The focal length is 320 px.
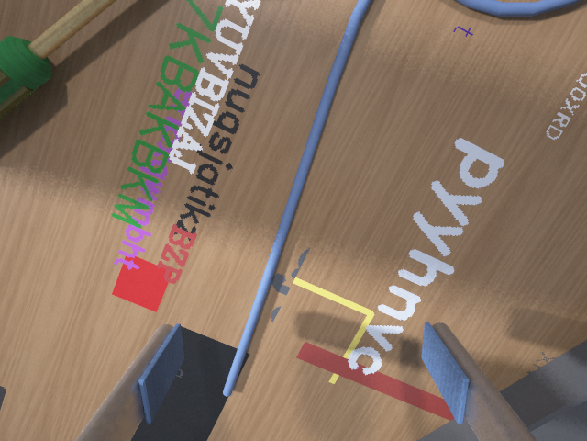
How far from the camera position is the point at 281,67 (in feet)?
0.40

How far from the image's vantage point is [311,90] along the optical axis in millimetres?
123

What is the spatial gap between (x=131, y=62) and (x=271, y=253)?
3.54 inches

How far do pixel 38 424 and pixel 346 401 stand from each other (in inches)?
5.95

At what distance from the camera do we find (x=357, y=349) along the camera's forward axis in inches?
5.87

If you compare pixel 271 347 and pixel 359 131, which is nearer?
pixel 359 131

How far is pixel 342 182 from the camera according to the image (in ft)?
0.43

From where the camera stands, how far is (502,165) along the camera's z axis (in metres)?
0.13

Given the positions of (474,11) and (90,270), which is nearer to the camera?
(474,11)

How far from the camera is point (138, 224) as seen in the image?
13.5 centimetres

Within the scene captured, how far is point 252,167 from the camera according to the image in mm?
130

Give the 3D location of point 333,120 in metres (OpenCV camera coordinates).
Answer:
(0.016, -0.039, 0.125)

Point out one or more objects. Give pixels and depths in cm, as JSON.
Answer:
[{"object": "screwdriver", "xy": [32, 59], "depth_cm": 10.9}]

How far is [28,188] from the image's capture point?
131 millimetres

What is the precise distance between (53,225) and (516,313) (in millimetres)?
205

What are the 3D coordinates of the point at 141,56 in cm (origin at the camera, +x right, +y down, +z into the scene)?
(-5.6, -6.1, 12.0)

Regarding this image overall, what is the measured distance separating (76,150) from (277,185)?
0.08 m
